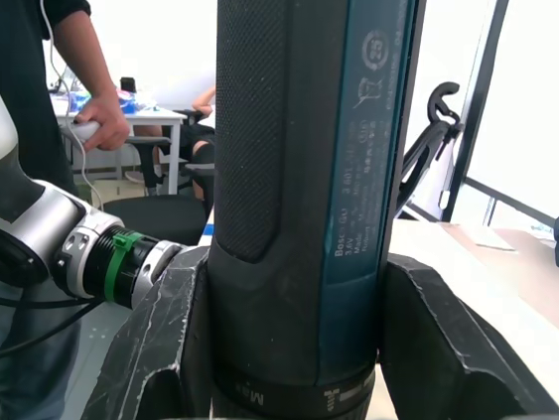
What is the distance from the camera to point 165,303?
6.8 cm

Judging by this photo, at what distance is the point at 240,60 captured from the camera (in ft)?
0.210

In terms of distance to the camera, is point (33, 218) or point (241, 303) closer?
point (241, 303)

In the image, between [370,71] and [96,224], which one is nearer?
[370,71]

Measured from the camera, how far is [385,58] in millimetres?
63

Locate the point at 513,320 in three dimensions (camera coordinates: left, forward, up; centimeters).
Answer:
(-25.6, 42.8, -12.0)

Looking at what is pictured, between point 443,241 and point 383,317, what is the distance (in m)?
0.627

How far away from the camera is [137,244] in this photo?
276mm

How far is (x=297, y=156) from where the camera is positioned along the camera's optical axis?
0.062m

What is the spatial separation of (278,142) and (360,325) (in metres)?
0.040

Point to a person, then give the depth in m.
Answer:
[76,50], 0.709 m

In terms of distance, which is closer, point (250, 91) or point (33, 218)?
point (250, 91)

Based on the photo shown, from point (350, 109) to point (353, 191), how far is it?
0.013m

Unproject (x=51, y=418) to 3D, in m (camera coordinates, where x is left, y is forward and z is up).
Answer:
(0.542, 0.885, -0.495)

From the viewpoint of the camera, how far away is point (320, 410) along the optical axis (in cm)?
7.9

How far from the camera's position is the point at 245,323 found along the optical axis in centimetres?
7.4

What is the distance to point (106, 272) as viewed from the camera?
0.270 metres

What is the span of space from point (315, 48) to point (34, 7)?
2.420ft
